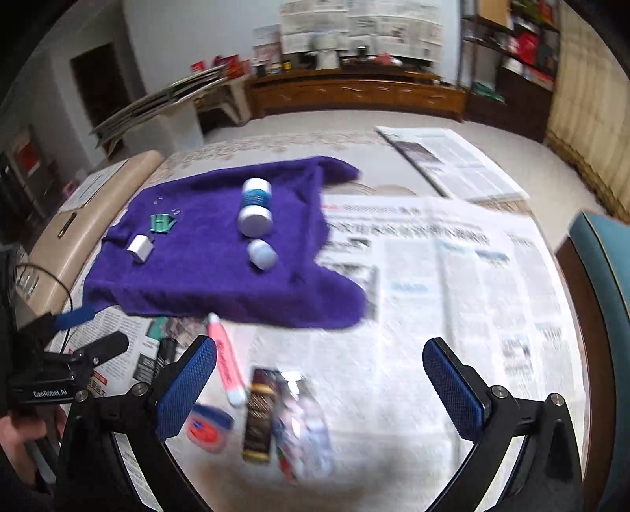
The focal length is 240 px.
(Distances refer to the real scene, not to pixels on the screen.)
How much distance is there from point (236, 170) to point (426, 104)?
192.8 centimetres

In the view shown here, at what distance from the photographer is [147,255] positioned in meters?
0.273

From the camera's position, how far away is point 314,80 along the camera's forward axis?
149.3cm

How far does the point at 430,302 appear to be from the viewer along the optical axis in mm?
205

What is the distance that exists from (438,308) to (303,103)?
2.029m

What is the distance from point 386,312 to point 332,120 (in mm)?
1749

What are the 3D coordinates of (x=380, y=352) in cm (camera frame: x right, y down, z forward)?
(4.9, 6.8, 18.5)

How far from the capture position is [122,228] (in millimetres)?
295

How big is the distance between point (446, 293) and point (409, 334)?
0.187 feet

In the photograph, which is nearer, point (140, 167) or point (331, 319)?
point (331, 319)

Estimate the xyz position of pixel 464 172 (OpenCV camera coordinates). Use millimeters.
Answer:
(239, -160, 327)

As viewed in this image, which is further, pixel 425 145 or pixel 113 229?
pixel 425 145

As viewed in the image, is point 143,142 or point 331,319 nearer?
point 331,319

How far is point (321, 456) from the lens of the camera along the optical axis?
12.1 centimetres

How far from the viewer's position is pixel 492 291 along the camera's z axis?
0.662ft

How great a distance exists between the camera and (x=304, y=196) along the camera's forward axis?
0.298 metres

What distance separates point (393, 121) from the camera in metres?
1.483

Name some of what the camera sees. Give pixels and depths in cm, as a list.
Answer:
- white charger cube [139, 247]: 25.6 cm
- small white plug [261, 254]: 23.0 cm
- dark packet [258, 413]: 15.5 cm
- green binder clip [159, 223]: 29.8 cm
- pink marker [226, 360]: 18.0 cm
- purple towel [205, 275]: 24.4 cm
